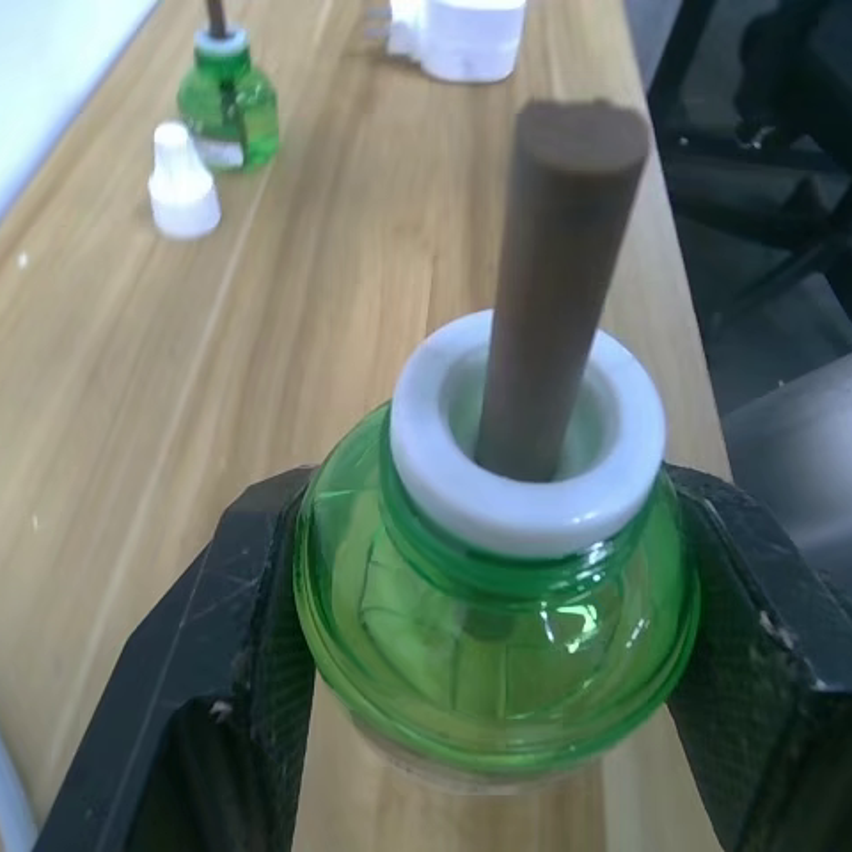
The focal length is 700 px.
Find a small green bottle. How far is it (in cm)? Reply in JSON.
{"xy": [492, 602], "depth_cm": 6.6}
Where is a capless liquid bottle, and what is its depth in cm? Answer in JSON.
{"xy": [226, 98], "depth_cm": 25.5}
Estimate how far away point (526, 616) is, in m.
0.066
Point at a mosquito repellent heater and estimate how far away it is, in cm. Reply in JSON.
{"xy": [467, 38], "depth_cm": 32.4}
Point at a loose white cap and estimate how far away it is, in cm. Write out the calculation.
Pixel: (183, 176)
Edge pixels: (168, 121), (192, 239)
Size in the image = √((192 - 168)² + (239 - 121)²) = 120 px
Physical size ≈ 4.0 cm
Distance = focal length · physical size / size in the image = 700 · 4.0 / 120 = 23.3 cm
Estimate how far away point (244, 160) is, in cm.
27.5
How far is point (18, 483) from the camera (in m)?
0.195
